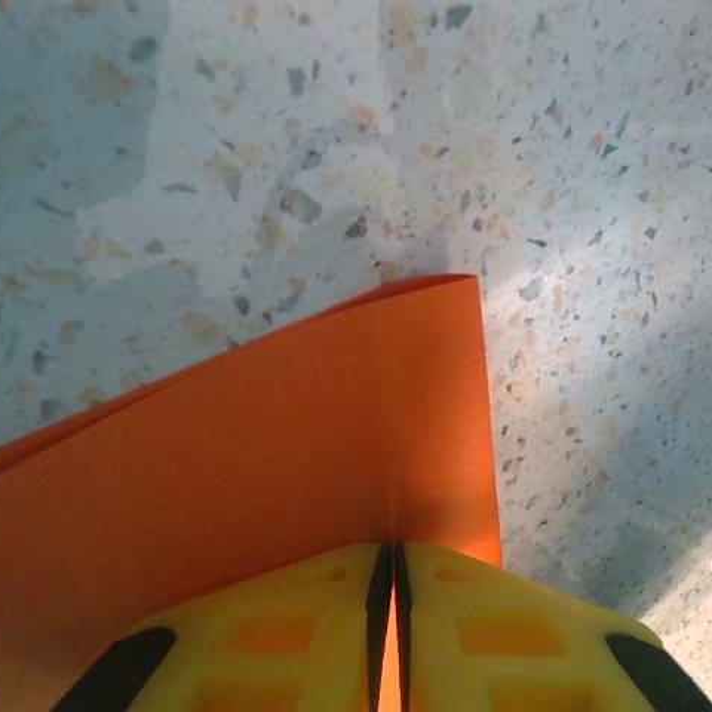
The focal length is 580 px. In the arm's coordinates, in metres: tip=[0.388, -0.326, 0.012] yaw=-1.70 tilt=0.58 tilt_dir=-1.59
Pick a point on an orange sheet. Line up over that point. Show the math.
Orange sheet: at (337, 430)
Where the gripper would land: (387, 566)
Offset right in the image ≈ -0.008 m
Offset up in the image ≈ 0.029 m
Image right, in the arm's axes = (cos(yaw), sin(yaw)) = (cos(-1.70), sin(-1.70)) = (-0.129, -0.992)
Image up, in the arm's axes = (-sin(yaw), cos(yaw)) = (0.992, -0.129)
Move = offset right · image right + offset up · image up = -0.008 · (-0.129, -0.992) + 0.029 · (0.992, -0.129) = (0.030, 0.004) m
New position = tip + move = (0.388, -0.326) + (0.030, 0.004) = (0.418, -0.322) m
Length of the move = √(0.030² + 0.004²) = 0.030 m
Lined up before the move (within 0.02 m)? 0.030 ≥ 0.02, so no
